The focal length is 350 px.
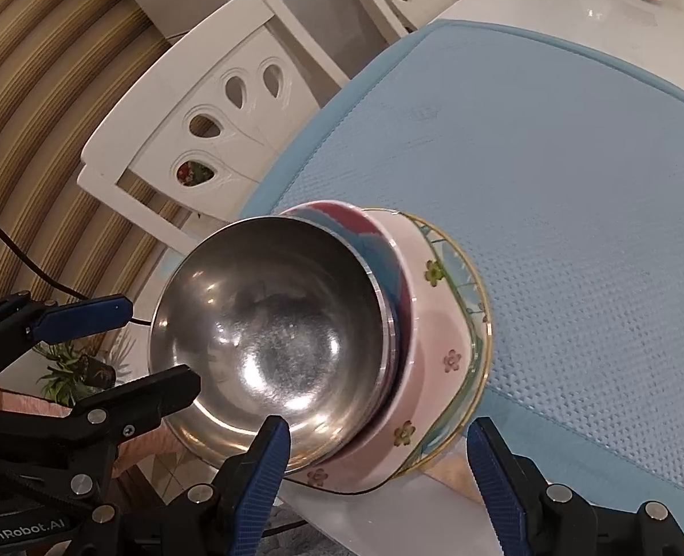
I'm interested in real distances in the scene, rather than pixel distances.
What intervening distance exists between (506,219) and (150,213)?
1.211 ft

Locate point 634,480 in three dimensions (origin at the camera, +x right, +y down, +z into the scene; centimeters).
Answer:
(20.5, 13.4, 15.1)

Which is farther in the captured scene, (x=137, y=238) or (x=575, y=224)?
(x=137, y=238)

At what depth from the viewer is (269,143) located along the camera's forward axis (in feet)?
1.505

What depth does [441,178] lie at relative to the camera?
0.297m

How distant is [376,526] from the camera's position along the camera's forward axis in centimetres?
20.8

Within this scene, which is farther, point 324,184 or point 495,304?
point 324,184

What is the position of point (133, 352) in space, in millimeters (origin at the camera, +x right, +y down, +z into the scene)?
(-905, 280, 1302)

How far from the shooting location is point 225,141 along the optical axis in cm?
41.6

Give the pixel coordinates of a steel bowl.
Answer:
(268, 340)

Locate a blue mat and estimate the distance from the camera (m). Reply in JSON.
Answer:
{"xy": [600, 185], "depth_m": 0.244}

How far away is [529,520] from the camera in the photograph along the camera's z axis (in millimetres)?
59

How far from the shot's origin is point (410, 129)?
0.332 metres

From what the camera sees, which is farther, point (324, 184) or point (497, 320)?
point (324, 184)

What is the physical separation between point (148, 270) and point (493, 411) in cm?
156.4

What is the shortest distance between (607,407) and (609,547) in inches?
7.18

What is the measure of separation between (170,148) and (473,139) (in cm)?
33.2

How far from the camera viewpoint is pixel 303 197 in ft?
1.101

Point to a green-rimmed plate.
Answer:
(457, 260)

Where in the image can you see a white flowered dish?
(439, 323)

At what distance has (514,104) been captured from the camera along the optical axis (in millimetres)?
308
